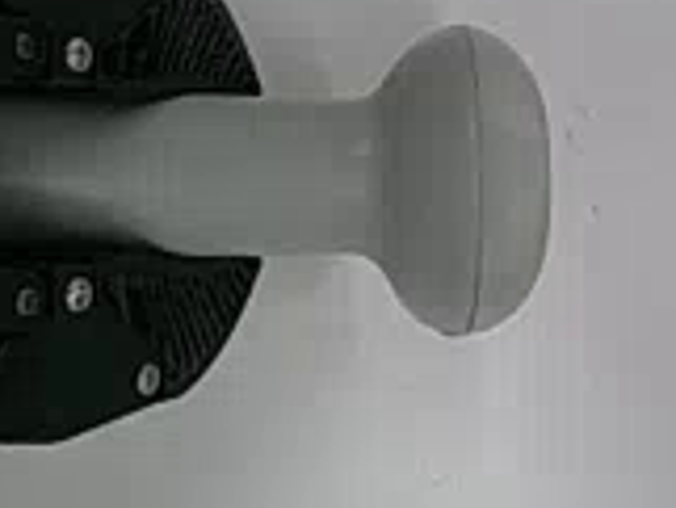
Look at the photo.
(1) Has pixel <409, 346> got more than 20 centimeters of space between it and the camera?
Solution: yes
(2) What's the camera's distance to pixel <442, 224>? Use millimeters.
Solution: Its depth is about 182 millimeters.
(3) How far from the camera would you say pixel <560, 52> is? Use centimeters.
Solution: I'd say 31.6 centimeters.
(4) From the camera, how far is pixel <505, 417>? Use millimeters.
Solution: Maybe 304 millimeters.
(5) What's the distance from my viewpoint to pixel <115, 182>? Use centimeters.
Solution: 20.1 centimeters, roughly.
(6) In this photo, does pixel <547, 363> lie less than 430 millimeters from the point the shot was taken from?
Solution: yes
